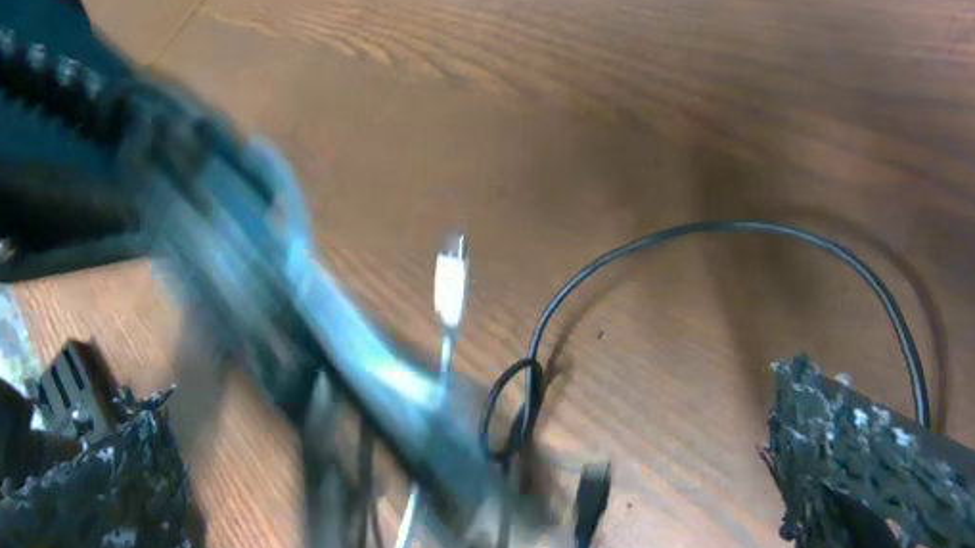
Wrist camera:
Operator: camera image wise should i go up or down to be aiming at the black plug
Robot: down
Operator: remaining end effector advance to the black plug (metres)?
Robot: 0.151
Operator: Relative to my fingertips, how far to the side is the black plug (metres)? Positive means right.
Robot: 0.069
